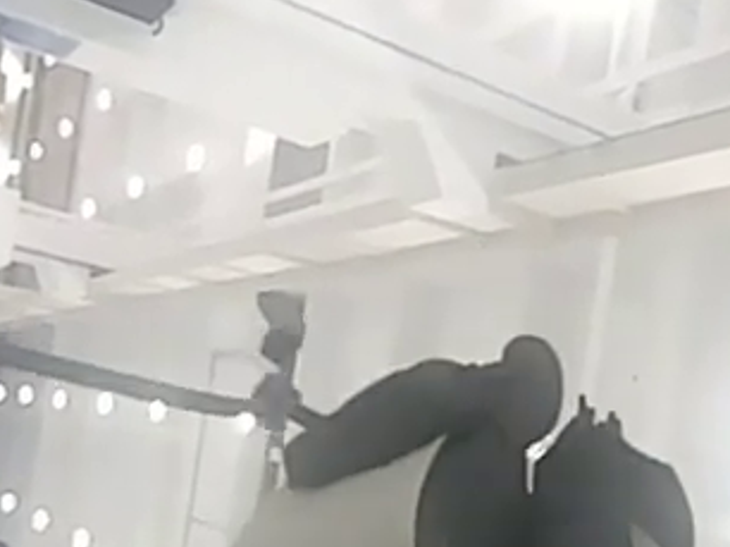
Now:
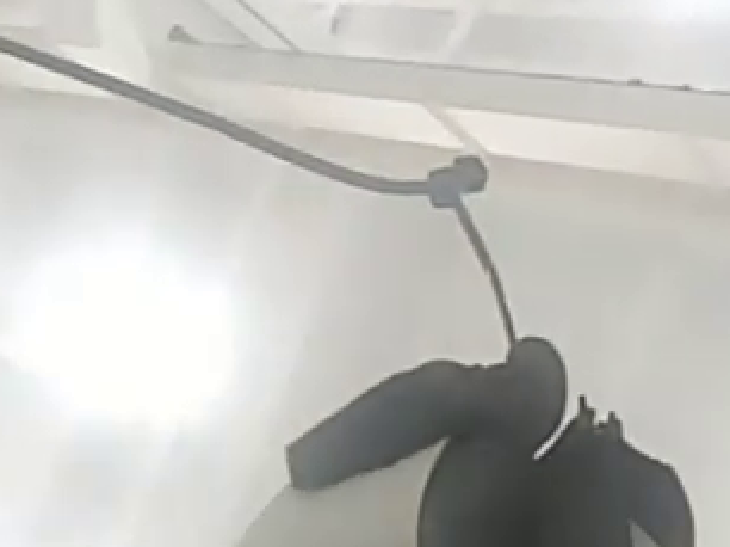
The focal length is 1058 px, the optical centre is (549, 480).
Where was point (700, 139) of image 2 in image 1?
out of view
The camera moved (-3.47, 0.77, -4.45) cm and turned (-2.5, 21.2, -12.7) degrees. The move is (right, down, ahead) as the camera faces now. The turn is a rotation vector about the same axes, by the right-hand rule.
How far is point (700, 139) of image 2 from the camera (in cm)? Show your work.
Match in image 1: out of view, so can't triangulate
Estimated depth ≈ 561.9 cm
